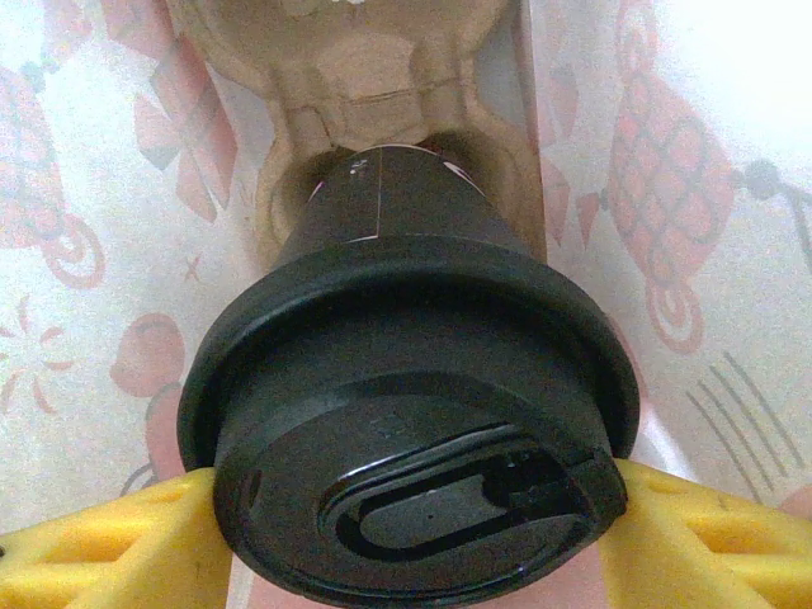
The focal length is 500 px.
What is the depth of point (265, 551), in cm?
8.7
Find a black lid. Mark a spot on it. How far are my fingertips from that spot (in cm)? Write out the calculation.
Where the fingertips would meet: at (413, 492), depth ≈ 9.3 cm
Black lid: at (410, 406), depth ≈ 7.2 cm
Forward = object depth - fingertip depth = 7.2 - 9.3 = -2.1 cm
Right of the fingertips ≈ -0.1 cm
Down from the fingertips ≈ -2.1 cm
Distance = sqrt(forward^2 + right^2 + down^2) = sqrt((-2.1)^2 + (-0.1)^2 + (-2.1)^2) = 3.0 cm
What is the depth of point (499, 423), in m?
0.073
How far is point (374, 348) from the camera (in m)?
0.071
